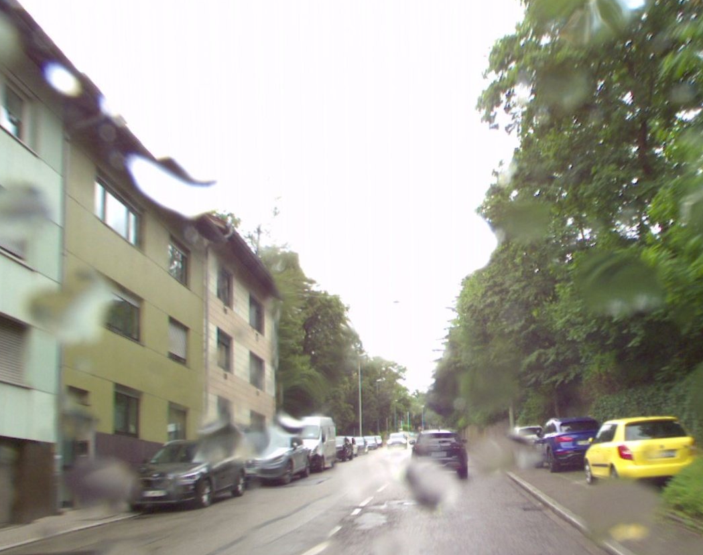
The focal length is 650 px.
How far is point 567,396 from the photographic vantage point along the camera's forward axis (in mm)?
32018

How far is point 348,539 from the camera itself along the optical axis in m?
8.71

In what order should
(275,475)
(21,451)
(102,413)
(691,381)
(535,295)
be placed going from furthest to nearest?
1. (535,295)
2. (275,475)
3. (102,413)
4. (691,381)
5. (21,451)

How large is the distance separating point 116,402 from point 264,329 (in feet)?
46.0

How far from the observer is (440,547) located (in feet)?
25.1

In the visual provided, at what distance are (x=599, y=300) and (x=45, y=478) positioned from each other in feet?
47.4

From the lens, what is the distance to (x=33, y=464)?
47.6 ft

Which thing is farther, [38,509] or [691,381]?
[691,381]

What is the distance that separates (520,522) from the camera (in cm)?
976

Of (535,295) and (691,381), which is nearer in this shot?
(691,381)

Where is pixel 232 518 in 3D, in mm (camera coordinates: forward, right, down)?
(11935, -2204, 4436)

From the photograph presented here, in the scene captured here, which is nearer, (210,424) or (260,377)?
(210,424)

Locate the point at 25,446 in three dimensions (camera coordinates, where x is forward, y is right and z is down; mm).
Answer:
(14469, -6834, 3613)

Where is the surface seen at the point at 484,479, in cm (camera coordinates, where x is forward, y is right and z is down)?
(1916, 415, 611)

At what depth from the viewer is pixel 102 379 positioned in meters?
17.7

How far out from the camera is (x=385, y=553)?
7516 millimetres

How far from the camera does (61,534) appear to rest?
11.9 meters

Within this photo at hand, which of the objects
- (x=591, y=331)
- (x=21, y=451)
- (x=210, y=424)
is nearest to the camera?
(x=21, y=451)

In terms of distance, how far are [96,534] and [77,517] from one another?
3.46 metres

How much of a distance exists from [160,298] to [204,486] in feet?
26.6

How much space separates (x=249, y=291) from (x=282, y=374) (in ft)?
30.4

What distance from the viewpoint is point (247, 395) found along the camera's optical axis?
96.4ft

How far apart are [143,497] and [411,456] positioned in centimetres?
800
